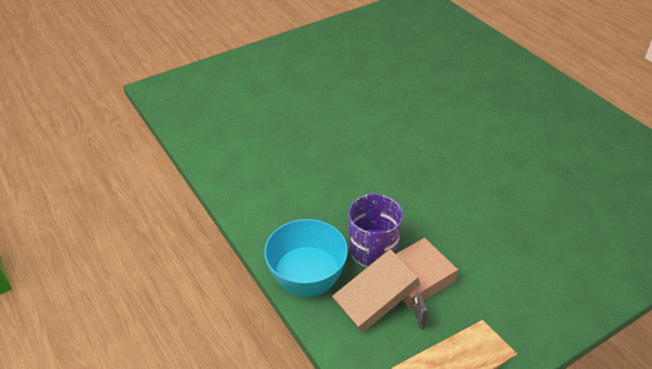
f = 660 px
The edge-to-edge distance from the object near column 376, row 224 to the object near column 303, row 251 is 15 millimeters.
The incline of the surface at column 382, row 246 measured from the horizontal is 88 deg.
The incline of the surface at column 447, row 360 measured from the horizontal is 12 deg.
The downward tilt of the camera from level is 44 deg.
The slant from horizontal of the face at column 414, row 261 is 0 deg.
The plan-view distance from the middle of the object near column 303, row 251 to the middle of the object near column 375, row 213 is 133 millimeters.
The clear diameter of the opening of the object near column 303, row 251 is 141 millimeters.
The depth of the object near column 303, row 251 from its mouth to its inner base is 58 millimeters.
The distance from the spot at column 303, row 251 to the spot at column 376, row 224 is 147 millimeters.
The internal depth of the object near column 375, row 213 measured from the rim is 91 millimeters.
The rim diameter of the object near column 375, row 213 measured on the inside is 91 millimeters.
